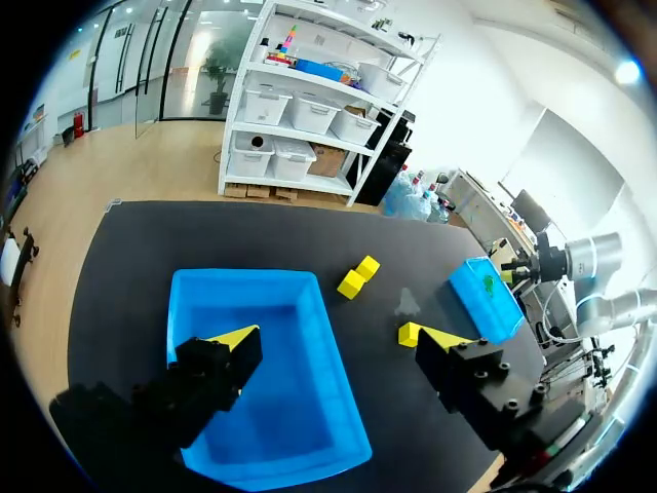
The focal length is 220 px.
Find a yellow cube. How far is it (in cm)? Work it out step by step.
Location: (352, 282)
Edge pixels: (344, 295), (359, 274)
Apparent size = sqrt((359 - 344)^2 + (295 - 274)^2) = 26 px
Physical size ≈ 4.1 cm
Depth = focal length * physical size / apparent size = 220 * 4.1 / 26 = 34.7 cm
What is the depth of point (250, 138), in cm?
121.1
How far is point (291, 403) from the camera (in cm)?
20.5
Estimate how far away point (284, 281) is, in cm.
24.9
